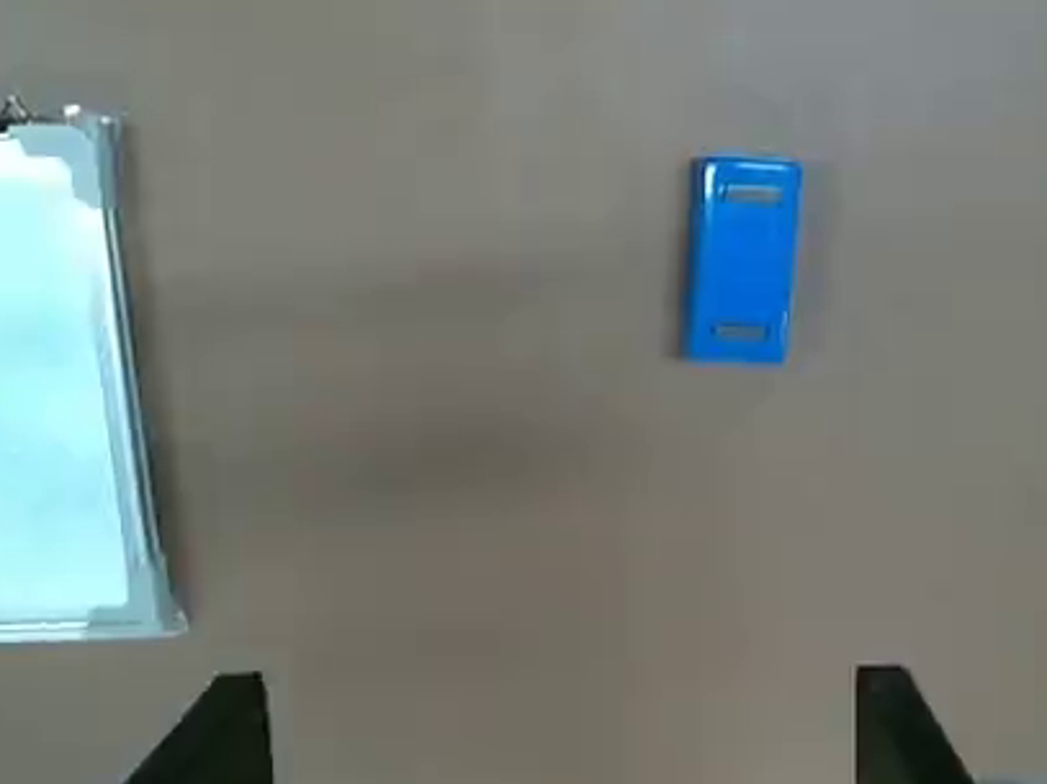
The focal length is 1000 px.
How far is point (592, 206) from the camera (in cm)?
54.9
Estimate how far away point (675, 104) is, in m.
0.538
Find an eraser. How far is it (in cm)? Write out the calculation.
Location: (744, 255)
Endpoints: (734, 363), (747, 158)
Apparent size = sqrt((747 - 734)^2 + (363 - 158)^2) = 205 px
Actual size: about 10.8 cm
Distance from the camera = focal length * actual size / apparent size = 1000 * 10.8 / 205 = 52.7 cm
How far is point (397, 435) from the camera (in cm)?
57.2
